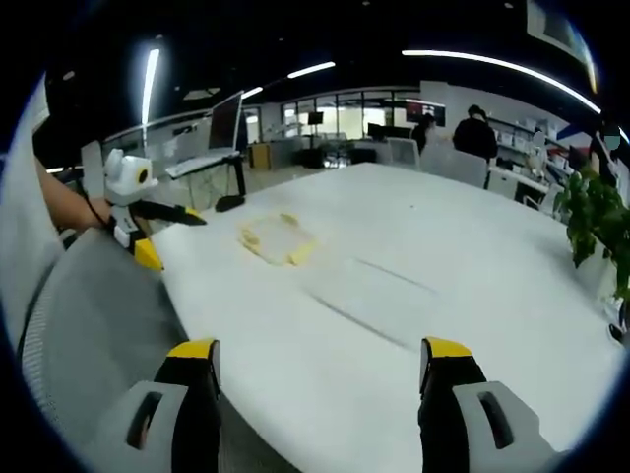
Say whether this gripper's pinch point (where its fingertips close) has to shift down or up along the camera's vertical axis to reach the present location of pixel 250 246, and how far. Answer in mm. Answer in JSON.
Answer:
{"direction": "up", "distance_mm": 46}

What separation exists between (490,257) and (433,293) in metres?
0.20

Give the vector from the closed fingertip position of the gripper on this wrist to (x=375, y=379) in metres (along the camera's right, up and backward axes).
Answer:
(0.045, -0.080, -0.040)

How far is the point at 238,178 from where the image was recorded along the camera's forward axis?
0.90 metres

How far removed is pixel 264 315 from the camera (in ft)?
0.81

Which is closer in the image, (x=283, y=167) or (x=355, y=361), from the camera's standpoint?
(x=355, y=361)

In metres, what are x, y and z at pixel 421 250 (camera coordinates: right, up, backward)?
(0.195, -0.016, -0.357)

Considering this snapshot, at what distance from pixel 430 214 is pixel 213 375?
573 mm

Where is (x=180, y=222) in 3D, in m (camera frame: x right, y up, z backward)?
(-0.237, 0.034, -0.305)

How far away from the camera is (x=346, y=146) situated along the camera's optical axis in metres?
4.26

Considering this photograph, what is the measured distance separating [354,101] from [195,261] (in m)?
5.37

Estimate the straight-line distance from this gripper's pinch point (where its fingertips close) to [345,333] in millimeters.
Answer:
108

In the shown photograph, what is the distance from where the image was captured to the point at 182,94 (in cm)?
333.3

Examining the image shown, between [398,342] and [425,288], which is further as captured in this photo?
[425,288]

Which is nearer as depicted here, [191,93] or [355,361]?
[355,361]

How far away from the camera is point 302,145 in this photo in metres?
4.75

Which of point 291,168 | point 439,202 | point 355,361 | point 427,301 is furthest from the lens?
point 291,168

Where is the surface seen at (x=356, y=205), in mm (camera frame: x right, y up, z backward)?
(107, 100, -558)

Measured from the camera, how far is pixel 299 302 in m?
0.27

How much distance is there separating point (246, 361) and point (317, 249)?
0.756 ft

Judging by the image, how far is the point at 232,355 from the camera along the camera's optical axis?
19.4 cm

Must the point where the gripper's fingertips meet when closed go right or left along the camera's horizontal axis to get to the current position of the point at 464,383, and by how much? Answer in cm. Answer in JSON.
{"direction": "right", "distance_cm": 4.6}

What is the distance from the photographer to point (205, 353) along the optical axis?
79 mm

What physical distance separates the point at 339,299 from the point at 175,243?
399 mm

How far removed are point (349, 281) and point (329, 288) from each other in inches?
1.29

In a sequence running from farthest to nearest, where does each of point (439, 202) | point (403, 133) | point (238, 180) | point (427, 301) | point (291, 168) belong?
point (291, 168) → point (403, 133) → point (238, 180) → point (439, 202) → point (427, 301)

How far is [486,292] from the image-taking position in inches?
9.64
